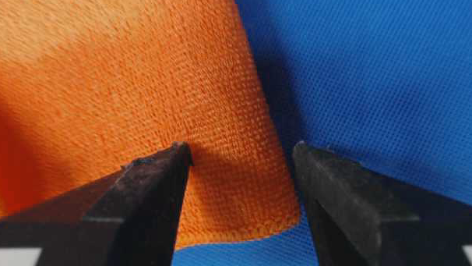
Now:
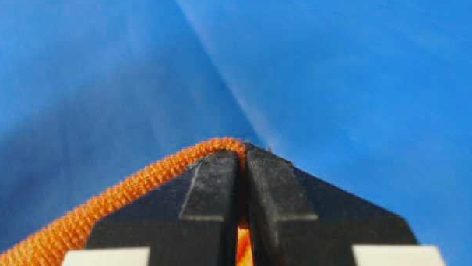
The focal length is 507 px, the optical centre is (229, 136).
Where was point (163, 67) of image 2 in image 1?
out of view
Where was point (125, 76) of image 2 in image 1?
out of view
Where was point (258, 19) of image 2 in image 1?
out of view
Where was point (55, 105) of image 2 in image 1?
out of view
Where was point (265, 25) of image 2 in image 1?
out of view
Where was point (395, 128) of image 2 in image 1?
out of view
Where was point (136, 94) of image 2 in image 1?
out of view
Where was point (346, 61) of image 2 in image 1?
out of view
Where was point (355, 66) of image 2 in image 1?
out of view
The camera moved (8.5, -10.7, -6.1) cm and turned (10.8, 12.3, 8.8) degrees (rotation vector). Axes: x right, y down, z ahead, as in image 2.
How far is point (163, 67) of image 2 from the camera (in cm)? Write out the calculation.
Match in image 1: out of view, so can't triangulate
Estimated depth ≈ 28.1 cm
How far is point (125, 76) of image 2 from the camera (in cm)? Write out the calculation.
Match in image 1: out of view, so can't triangulate
Estimated depth ≈ 28.0 cm
